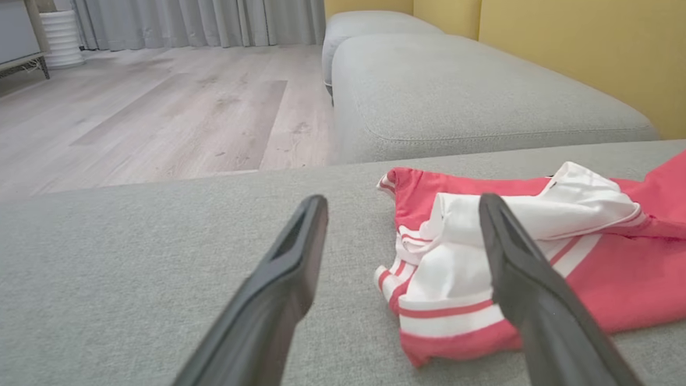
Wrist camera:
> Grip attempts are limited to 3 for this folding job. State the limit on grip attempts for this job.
The limit is 3 grip attempts.
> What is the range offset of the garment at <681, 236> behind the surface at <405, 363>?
0.03 m
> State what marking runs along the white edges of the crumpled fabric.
Red stripes
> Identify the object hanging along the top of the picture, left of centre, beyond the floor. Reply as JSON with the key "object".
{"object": "grey curtain"}
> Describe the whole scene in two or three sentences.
A crumpled red and white piece of fabric, which looks like a garment, lies on a grey upholstered surface in front of two dark gripper fingers. Behind it are more grey sofa seating with yellow backs and a light wood-look floor. Grey curtains and part of a cabinet are visible at the far side of the room.
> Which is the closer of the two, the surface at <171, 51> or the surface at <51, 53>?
the surface at <51, 53>
